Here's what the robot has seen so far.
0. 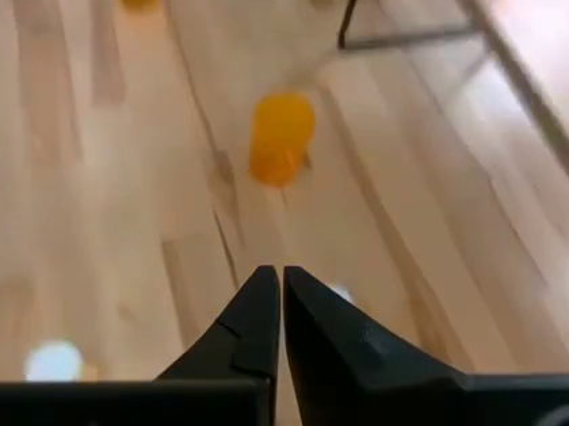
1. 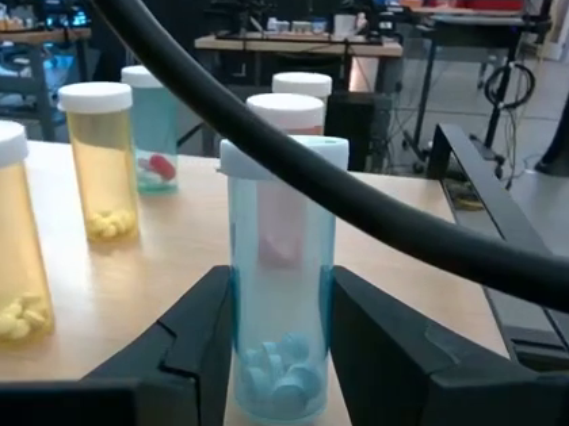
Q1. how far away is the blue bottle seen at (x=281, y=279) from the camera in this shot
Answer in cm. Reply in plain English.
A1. The distance from the camera to the blue bottle seen at (x=281, y=279) is 9.2 cm.

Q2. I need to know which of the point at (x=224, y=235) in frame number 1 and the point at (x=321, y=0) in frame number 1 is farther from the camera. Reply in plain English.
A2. Ranking the point at (x=224, y=235) in frame number 1 and the point at (x=321, y=0) in frame number 1 by depth, the farther comes out as the point at (x=321, y=0) in frame number 1.

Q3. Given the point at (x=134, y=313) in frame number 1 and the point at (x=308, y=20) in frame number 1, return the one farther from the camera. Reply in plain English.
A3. Comparing the point at (x=134, y=313) in frame number 1 with the point at (x=308, y=20) in frame number 1, the object at greater depth is the point at (x=308, y=20) in frame number 1.

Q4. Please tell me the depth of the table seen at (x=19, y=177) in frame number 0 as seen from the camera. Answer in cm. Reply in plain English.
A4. The table seen at (x=19, y=177) in frame number 0 lies at roughly 31.8 cm from the camera.

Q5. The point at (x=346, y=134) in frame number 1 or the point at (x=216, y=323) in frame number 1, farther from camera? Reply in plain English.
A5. In terms of distance to the camera, between the point at (x=346, y=134) in frame number 1 and the point at (x=216, y=323) in frame number 1 the larger belongs to the point at (x=346, y=134) in frame number 1.

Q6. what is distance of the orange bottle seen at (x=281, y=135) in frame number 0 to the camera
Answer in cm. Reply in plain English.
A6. As far as I can tell, the orange bottle seen at (x=281, y=135) in frame number 0 is 30.8 cm from the camera.

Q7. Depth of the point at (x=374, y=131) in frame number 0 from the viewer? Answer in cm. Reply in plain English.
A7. Seen from the camera, the point at (x=374, y=131) in frame number 0 lies at a depth of 38.9 cm.

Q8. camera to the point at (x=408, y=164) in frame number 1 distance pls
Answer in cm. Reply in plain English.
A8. The z-distance from the camera to the point at (x=408, y=164) in frame number 1 is 316.9 cm.

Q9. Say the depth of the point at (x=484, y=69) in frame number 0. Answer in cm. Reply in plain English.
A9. Measured from the camera, the point at (x=484, y=69) in frame number 0 is 44.3 cm away.

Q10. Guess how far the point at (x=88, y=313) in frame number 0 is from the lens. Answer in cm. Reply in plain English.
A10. The estimated depth of the point at (x=88, y=313) in frame number 0 from the camera is 28.4 cm.

